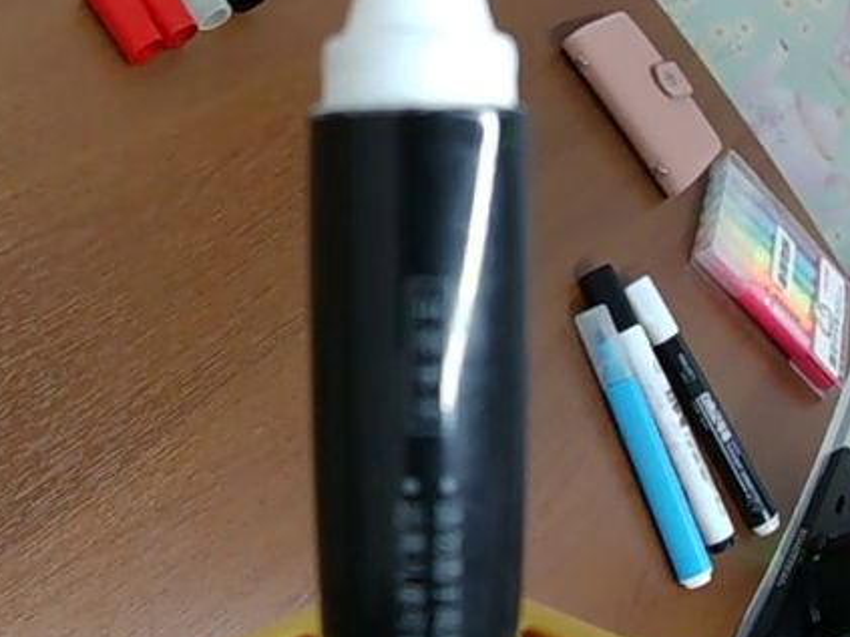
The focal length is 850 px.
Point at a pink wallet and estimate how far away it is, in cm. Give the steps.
Position in the image: (644, 89)
Edge pixels: (595, 21), (702, 174)
Size in the image = √((702 − 595)² + (174 − 21)²) = 187 px
Actual size ≈ 10.6 cm
Distance from the camera = focal length × actual size / size in the image = 850 × 10.6 / 187 = 48.2 cm
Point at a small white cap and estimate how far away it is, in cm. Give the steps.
Position in the image: (644, 298)
Edge pixels: (635, 282), (666, 338)
Size in the image = √((666 − 635)² + (338 − 282)²) = 64 px
Actual size ≈ 3.0 cm
Distance from the camera = focal length × actual size / size in the image = 850 × 3.0 / 64 = 39.8 cm
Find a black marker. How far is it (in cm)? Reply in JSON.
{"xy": [710, 420], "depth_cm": 37.1}
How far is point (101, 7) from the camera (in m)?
0.287
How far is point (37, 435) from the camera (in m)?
0.217
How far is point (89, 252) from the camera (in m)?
0.254
